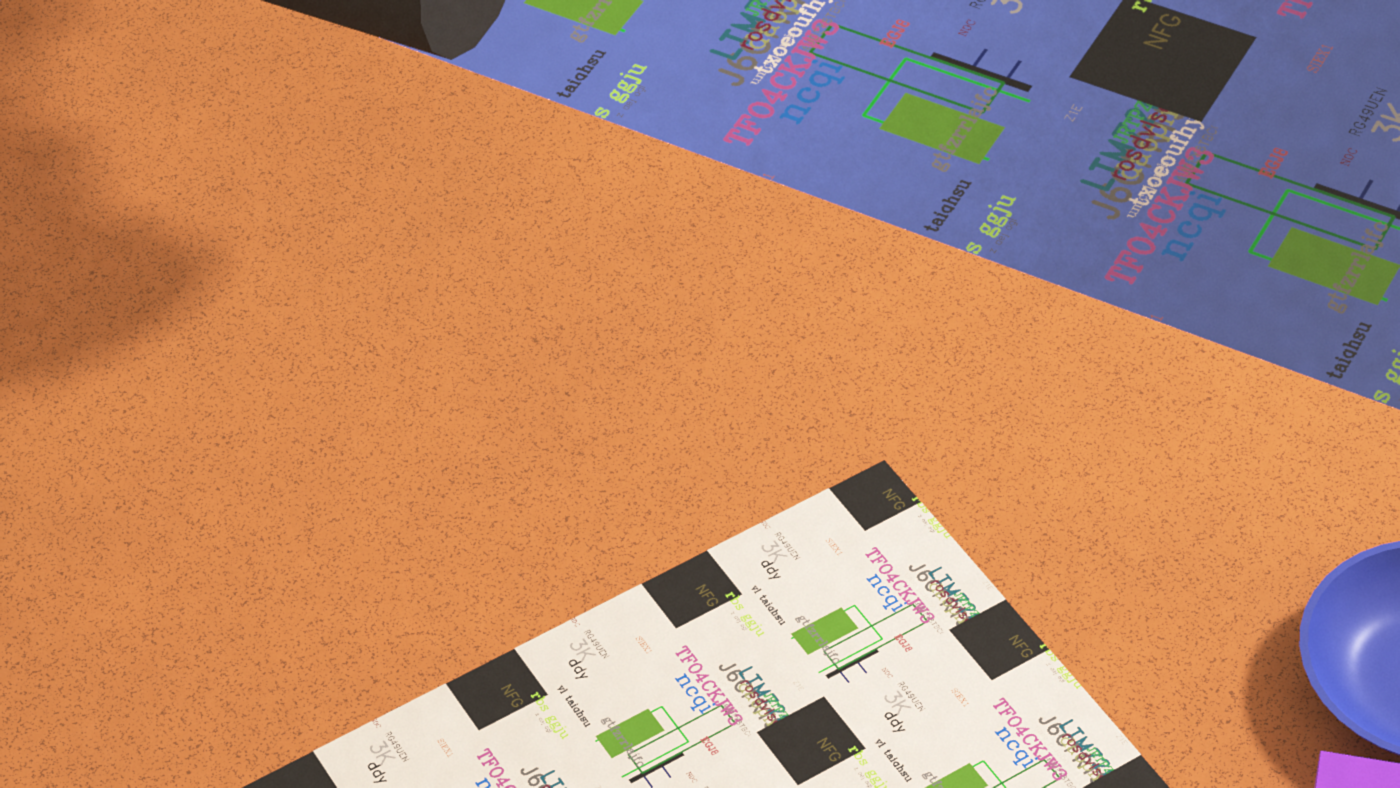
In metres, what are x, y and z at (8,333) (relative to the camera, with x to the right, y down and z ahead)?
(-0.279, -0.024, 1.332)

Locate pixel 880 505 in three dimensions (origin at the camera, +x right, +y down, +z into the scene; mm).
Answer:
(68, 42, 1251)

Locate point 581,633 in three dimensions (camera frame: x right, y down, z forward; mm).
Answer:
(-44, 88, 1218)

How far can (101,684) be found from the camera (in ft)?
3.980

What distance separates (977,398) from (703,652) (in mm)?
160

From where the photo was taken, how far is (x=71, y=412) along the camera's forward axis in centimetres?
130.2

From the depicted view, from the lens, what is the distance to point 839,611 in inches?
47.99

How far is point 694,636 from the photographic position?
1215 mm

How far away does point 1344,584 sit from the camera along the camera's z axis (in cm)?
119.5

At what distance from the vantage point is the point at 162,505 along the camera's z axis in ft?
4.161

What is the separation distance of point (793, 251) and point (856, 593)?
0.178 m

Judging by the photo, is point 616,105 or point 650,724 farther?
point 616,105

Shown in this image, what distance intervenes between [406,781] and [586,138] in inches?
12.98

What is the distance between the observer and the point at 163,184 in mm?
1384

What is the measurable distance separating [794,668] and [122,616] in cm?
25.3

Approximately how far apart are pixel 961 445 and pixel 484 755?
0.741ft

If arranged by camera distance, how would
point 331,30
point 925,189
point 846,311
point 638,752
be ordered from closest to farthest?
point 638,752
point 846,311
point 331,30
point 925,189

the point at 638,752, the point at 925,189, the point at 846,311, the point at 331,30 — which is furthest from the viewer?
the point at 925,189

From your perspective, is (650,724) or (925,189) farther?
(925,189)

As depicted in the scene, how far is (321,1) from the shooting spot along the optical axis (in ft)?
4.058

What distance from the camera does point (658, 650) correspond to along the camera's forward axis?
1.211 metres

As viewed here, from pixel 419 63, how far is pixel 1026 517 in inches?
14.10

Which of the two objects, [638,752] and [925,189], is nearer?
[638,752]
